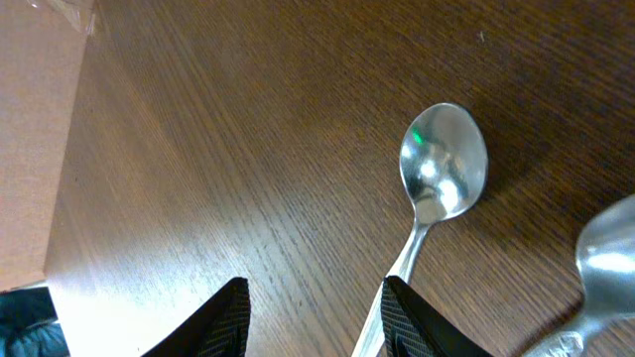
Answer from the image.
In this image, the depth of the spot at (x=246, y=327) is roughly 91 mm.
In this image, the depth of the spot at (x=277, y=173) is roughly 154 mm.
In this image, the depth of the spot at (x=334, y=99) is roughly 131 mm.
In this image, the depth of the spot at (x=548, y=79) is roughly 88 mm.
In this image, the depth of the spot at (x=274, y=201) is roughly 156 mm.
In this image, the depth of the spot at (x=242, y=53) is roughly 162 mm.
